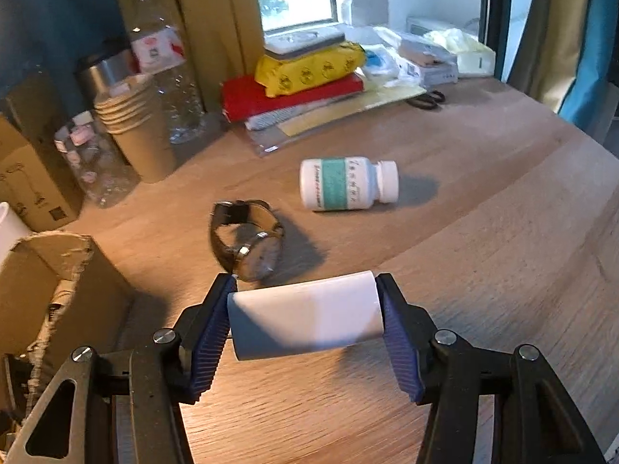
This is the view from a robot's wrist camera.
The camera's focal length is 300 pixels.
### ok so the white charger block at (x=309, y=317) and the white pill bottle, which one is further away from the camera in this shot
The white pill bottle

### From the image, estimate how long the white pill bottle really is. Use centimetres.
~7.6 centimetres

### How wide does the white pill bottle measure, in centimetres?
~4.1 centimetres

